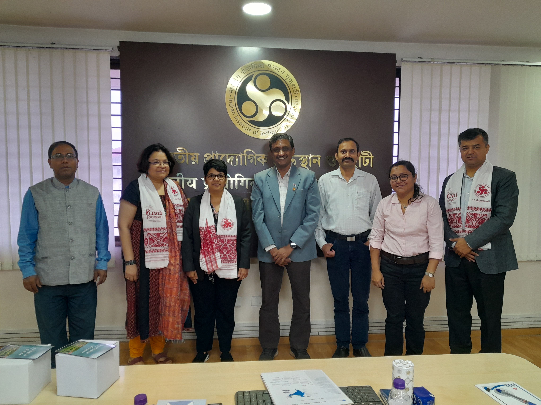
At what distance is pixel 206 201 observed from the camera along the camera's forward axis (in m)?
2.71

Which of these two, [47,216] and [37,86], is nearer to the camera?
[47,216]

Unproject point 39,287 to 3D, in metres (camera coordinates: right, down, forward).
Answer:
(-1.54, 0.57, 2.30)

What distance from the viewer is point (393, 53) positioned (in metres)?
3.30

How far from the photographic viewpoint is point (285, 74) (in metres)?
3.11

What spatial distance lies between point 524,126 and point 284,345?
313 centimetres

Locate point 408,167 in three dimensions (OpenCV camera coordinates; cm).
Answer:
(96, -25, 241)

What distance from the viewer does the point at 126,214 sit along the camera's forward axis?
8.52 ft

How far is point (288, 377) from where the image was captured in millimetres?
1306

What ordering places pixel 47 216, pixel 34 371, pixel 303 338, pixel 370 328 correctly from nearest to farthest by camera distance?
pixel 34 371
pixel 47 216
pixel 303 338
pixel 370 328

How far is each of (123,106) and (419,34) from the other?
106 inches

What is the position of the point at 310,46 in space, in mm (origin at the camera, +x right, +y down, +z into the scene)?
(369, -1451, 3211)

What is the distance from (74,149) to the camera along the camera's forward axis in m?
2.40

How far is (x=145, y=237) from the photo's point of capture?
259cm

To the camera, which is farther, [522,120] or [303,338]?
[522,120]

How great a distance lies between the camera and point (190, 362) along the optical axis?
288 cm

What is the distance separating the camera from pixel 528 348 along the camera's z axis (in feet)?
10.3

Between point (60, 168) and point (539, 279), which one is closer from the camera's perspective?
point (60, 168)

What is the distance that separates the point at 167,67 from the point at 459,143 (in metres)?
2.43

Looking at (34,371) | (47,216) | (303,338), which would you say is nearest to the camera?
(34,371)

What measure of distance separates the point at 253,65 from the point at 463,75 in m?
2.01

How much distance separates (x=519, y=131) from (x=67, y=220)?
13.2 ft

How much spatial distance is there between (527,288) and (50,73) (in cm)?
495
